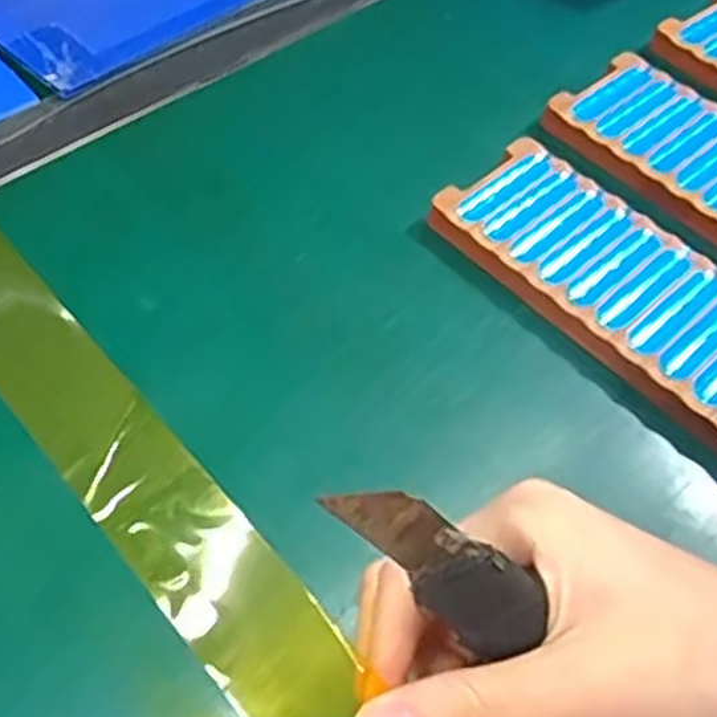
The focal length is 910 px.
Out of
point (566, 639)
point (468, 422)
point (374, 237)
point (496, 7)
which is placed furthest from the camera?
point (496, 7)

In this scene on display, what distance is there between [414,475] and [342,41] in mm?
281

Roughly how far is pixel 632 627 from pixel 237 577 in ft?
0.29

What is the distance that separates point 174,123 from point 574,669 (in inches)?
13.66

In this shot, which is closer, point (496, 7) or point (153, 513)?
point (153, 513)

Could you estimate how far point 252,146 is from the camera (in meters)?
0.47

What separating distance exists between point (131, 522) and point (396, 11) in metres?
0.41

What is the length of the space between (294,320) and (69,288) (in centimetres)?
10.4

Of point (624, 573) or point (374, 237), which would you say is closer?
point (624, 573)

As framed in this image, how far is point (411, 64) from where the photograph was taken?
0.53m

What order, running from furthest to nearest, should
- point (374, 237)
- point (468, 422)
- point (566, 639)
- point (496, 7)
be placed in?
point (496, 7) > point (374, 237) > point (468, 422) > point (566, 639)

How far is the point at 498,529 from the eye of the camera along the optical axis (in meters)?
0.23

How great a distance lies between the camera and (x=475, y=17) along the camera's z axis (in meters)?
0.56

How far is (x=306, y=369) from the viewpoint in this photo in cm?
40.5

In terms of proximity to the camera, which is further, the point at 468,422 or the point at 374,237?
the point at 374,237

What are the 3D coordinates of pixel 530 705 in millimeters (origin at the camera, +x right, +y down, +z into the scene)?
(35, 73, 216)

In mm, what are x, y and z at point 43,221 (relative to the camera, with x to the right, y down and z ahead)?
(-151, -64, 414)

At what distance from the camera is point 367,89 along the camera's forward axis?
1.702 feet

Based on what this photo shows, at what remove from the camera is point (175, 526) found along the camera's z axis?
0.24 meters

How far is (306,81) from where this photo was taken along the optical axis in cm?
51.3

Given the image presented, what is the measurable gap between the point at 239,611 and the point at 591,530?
86 mm

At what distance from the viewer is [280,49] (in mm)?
521

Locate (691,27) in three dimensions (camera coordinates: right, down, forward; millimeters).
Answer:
(196, -198, 548)
